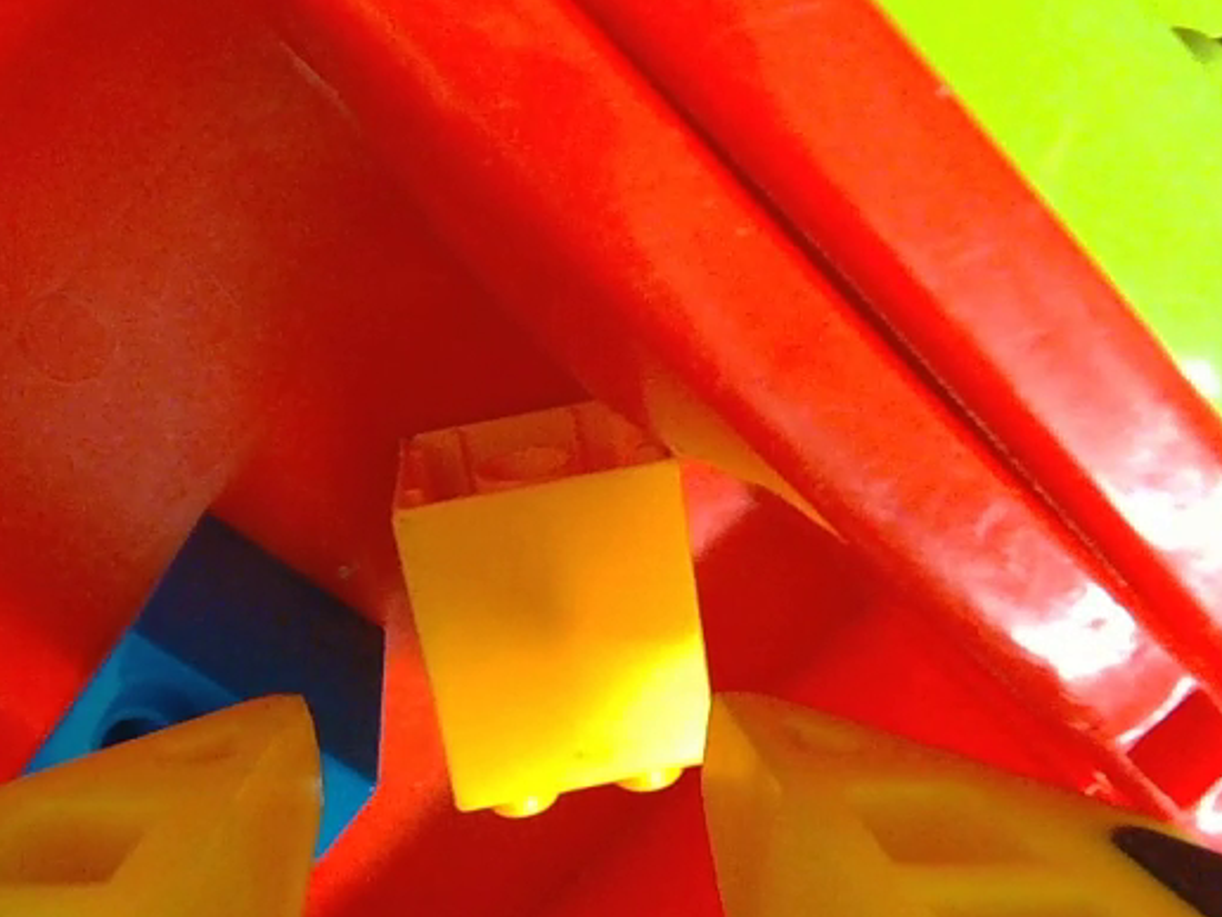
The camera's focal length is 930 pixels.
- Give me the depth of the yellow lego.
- 11cm
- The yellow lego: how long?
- 5cm
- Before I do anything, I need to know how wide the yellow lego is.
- 3cm
